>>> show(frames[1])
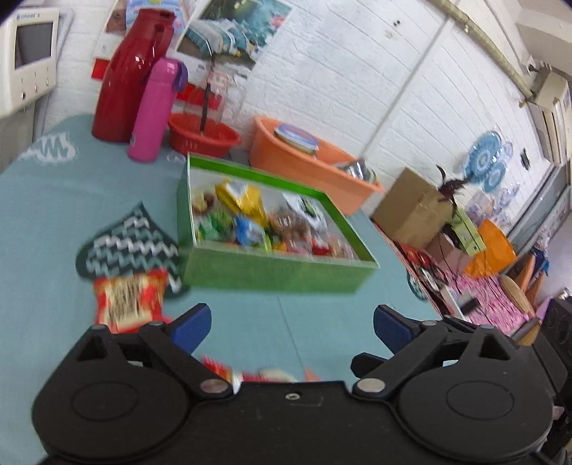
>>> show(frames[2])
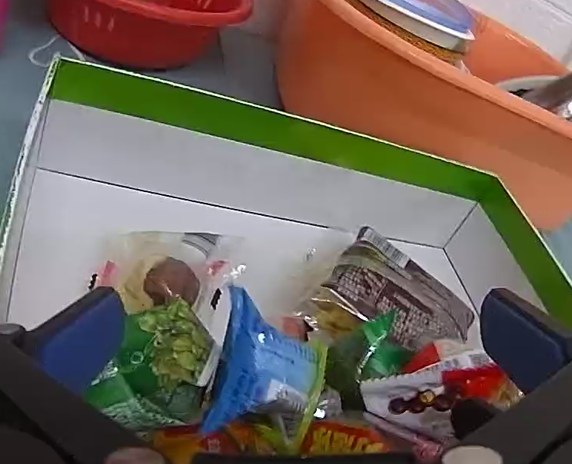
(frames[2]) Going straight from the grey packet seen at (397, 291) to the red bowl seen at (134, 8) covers 23.6 centimeters.
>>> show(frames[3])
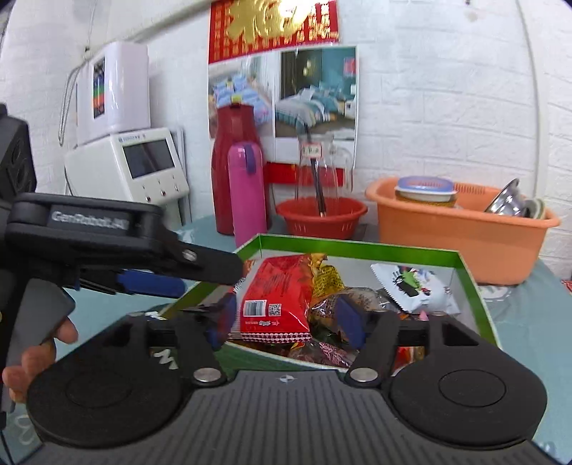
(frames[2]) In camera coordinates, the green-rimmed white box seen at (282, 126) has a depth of 29.3 centimeters.
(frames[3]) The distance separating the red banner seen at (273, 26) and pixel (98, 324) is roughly 70.4 centimeters.
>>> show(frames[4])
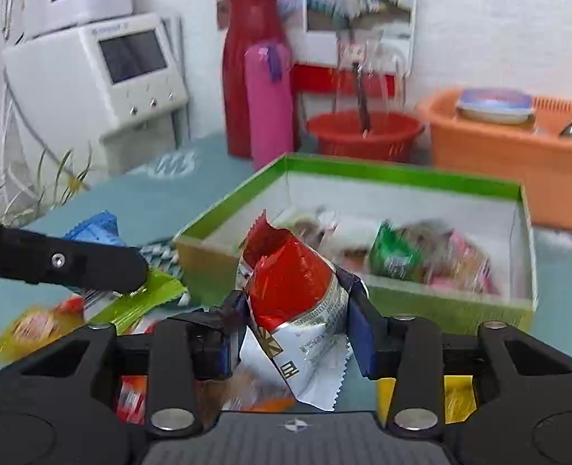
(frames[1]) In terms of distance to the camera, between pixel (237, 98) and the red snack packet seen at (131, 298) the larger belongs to pixel (237, 98).
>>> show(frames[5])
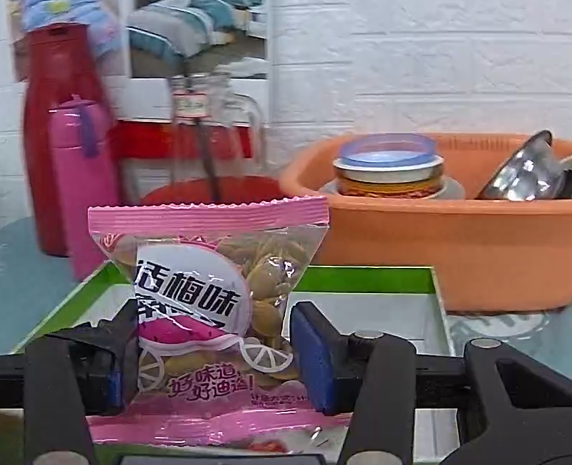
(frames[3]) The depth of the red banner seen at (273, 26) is 50.9 centimeters.
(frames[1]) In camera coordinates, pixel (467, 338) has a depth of 7.5 centimeters.
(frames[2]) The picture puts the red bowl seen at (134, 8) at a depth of 33.7 centimeters.
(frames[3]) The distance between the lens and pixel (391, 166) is 53.8 centimeters.
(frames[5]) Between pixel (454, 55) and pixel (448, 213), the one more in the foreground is pixel (448, 213).
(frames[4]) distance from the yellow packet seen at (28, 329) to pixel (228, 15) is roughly 67.4 centimeters
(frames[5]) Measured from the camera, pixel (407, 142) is 52.3 centimeters away.
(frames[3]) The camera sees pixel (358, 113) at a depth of 50.5 centimeters.
